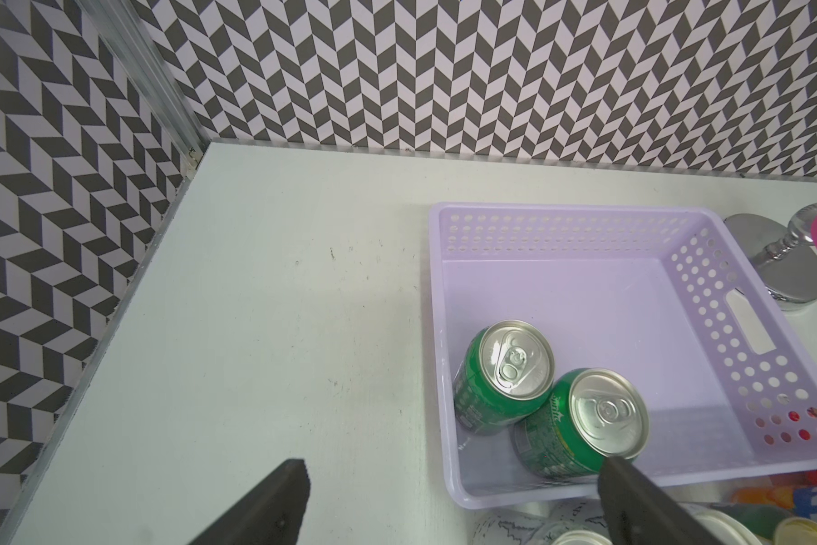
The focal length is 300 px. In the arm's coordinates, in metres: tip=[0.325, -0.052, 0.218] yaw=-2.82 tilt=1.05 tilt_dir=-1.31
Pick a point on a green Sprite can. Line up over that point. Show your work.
Green Sprite can: pixel (504, 377)
Going straight down, the gripper lands at: (412, 487)
Offset right in the image: about 0.055 m
Offset up in the image: about 0.055 m
Image right, in the arm's axes = (cos(yaw), sin(yaw)) = (cos(-2.82), sin(-2.82)) = (-0.949, -0.316)
Image up, in the arm's axes = (-sin(yaw), cos(yaw)) = (0.316, -0.949)
Move = offset right * image right + offset up * image up = 0.055 * (-0.949, -0.316) + 0.055 * (0.316, -0.949) = (-0.035, -0.070) m
Target = tip + move = (0.325, -0.052) + (-0.035, -0.070) = (0.290, -0.122) m
Length of the move = sqrt((-0.035)^2 + (-0.070)^2) = 0.078 m
Lined up before the move (within 0.02 m)? 0.078 >= 0.02, so no
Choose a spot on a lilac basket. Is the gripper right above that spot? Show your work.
Lilac basket: pixel (619, 280)
Going straight down, the gripper lands at: (412, 487)
Offset right in the image: about 0.257 m
Offset up in the image: about 0.215 m
Image right, in the arm's axes = (cos(yaw), sin(yaw)) = (cos(-2.82), sin(-2.82)) = (-0.949, -0.316)
Image up, in the arm's axes = (-sin(yaw), cos(yaw)) = (0.316, -0.949)
Move = offset right * image right + offset up * image up = 0.257 * (-0.949, -0.316) + 0.215 * (0.316, -0.949) = (-0.176, -0.285) m
Target = tip + move = (0.325, -0.052) + (-0.176, -0.285) = (0.149, -0.337) m
Length of the move = sqrt((-0.176)^2 + (-0.285)^2) = 0.335 m
Lined up (within 0.02 m)? 0.335 >= 0.02, so no
